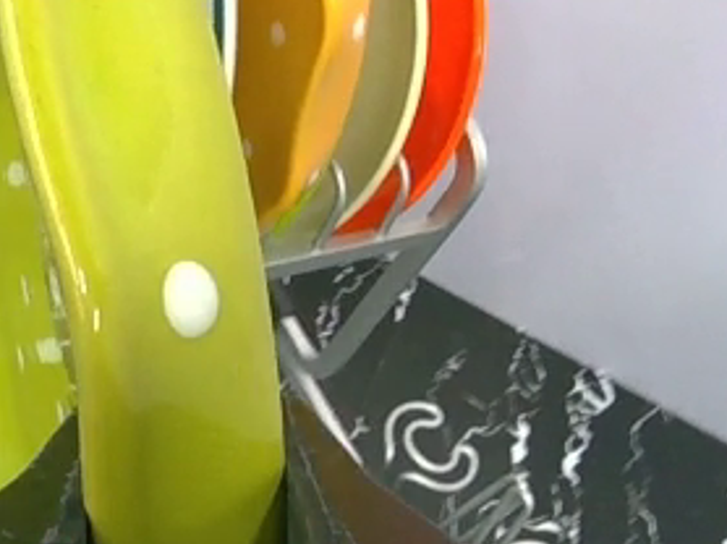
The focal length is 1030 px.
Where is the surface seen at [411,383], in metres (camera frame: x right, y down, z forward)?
(0.027, 0.066, 0.618)

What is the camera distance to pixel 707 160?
55.9cm

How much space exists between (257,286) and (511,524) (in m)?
0.506

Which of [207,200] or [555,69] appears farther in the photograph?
[555,69]

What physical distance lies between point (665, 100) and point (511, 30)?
85 mm

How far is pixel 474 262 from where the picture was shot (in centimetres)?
65.7

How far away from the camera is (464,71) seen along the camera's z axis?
346 mm

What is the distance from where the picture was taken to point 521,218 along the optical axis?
24.43 inches

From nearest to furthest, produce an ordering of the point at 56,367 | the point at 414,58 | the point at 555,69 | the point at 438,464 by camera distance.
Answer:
the point at 56,367 < the point at 414,58 < the point at 555,69 < the point at 438,464

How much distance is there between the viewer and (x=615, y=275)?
63.0 cm

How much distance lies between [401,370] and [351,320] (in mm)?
166

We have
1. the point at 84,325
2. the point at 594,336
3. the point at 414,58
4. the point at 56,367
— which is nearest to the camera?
the point at 84,325

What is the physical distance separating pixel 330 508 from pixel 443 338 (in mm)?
552

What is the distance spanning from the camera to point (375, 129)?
0.336 metres

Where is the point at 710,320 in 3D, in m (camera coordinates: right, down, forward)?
(0.199, 0.028, 0.633)

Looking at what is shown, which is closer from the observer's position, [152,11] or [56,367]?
[152,11]

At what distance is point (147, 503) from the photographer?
3.92 inches

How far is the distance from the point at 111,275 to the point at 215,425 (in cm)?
2.0

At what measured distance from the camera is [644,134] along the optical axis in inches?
22.05

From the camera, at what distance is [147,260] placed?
0.318 feet

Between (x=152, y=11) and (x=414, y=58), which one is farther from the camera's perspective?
(x=414, y=58)

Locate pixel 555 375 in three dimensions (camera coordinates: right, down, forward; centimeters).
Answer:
(11.8, 6.5, 66.8)

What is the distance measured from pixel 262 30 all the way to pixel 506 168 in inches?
13.97
